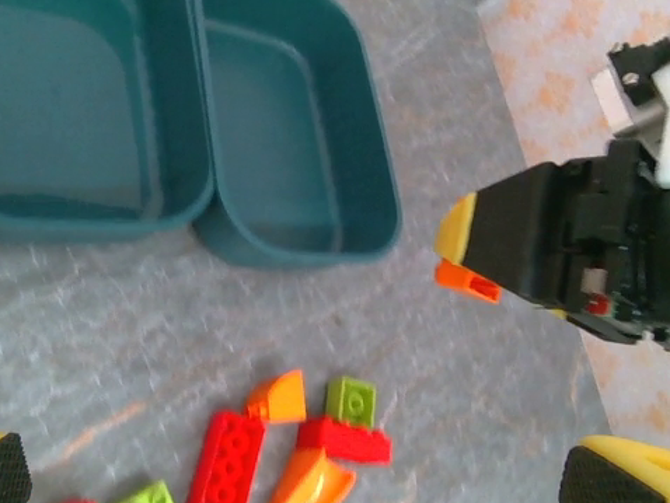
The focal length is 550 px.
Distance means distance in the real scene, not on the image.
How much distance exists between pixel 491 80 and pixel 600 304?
577mm

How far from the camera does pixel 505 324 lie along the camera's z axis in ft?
1.939

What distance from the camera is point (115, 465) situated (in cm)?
31.8

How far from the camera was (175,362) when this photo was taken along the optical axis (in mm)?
360

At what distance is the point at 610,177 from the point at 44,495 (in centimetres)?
32.0

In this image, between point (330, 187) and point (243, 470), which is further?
point (330, 187)

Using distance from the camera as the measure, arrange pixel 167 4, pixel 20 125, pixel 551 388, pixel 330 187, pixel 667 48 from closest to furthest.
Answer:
pixel 667 48 < pixel 20 125 < pixel 167 4 < pixel 330 187 < pixel 551 388

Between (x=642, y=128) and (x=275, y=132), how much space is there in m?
0.294

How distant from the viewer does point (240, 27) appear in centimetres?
47.6

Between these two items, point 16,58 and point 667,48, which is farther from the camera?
point 16,58

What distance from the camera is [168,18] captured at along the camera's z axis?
1.296ft

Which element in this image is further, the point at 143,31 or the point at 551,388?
the point at 551,388

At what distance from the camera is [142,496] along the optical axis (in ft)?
0.997

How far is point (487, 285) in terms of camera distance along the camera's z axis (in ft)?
0.929

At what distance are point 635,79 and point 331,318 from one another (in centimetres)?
27.8

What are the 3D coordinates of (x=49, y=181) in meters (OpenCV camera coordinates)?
(-0.185, -0.046, 0.342)

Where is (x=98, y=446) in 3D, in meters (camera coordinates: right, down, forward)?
(-0.141, 0.116, 0.316)

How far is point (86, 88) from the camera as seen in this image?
1.240 ft

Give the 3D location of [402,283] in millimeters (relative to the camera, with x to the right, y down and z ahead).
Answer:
(62, 30, 516)

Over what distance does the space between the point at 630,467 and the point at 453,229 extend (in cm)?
19.6

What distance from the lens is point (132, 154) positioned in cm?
38.4

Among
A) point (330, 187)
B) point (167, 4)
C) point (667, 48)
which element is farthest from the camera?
point (330, 187)

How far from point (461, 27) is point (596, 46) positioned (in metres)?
0.165
